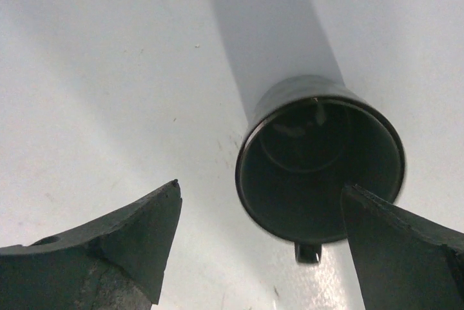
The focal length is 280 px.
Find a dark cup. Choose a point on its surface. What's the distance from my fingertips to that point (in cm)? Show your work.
Where the fingertips would meet: pixel (260, 186), depth ≈ 14.9 cm
Dark cup: pixel (322, 143), depth ≈ 22.8 cm
Forward = object depth − fingertip depth = 22.8 − 14.9 = 7.9 cm
Right of the fingertips ≈ 5.0 cm
Down from the fingertips ≈ -2.6 cm
Straight-line distance = √(forward² + right² + down²) = √(7.9² + 5.0² + (-2.6)²) = 9.7 cm
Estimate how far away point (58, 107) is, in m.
0.222
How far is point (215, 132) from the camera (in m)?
0.229
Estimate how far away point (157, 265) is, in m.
0.114
